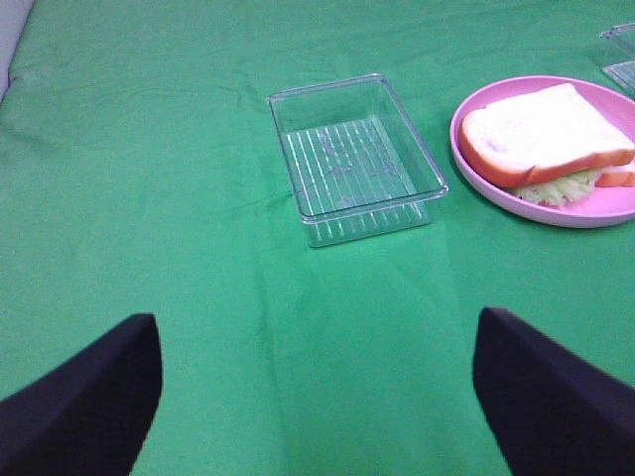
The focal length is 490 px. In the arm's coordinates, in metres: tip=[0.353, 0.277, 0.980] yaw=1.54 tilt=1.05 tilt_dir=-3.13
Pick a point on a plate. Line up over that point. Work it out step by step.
Plate: pixel (607, 207)
Spot straight below the gripper: below the picture
Gap right in the picture ≈ 0.261 m
Gap up in the picture ≈ 0.245 m
Picture right, in the arm's axes = (cos(yaw), sin(yaw)) = (cos(1.54), sin(1.54)) = (0.031, 1.000)
Picture up, in the arm's axes = (-sin(yaw), cos(yaw)) = (-1.000, 0.031)
Move = gap right × picture right + gap up × picture up = 0.261 × (0.031, 1.000) + 0.245 × (-1.000, 0.031) = (-0.237, 0.269) m
New position = tip + move = (0.353, 0.277) + (-0.237, 0.269) = (0.116, 0.546) m
Length of the move = √((-0.237)² + 0.269²) = 0.359 m
Lined up to begin with (within 0.02 m)? 0.359 ≥ 0.02, so no
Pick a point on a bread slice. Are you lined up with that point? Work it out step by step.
Bread slice: pixel (534, 138)
Spot straight below the gripper: below the picture
Gap right in the picture ≈ 0.193 m
Gap up in the picture ≈ 0.293 m
Picture right, in the arm's axes = (cos(yaw), sin(yaw)) = (cos(1.54), sin(1.54)) = (0.031, 1.000)
Picture up, in the arm's axes = (-sin(yaw), cos(yaw)) = (-1.000, 0.031)
Move = gap right × picture right + gap up × picture up = 0.193 × (0.031, 1.000) + 0.293 × (-1.000, 0.031) = (-0.287, 0.202) m
New position = tip + move = (0.353, 0.277) + (-0.287, 0.202) = (0.066, 0.479) m
Length of the move = √((-0.287)² + 0.202²) = 0.351 m
Lined up (within 0.02 m)? 0.351 ≥ 0.02, so no
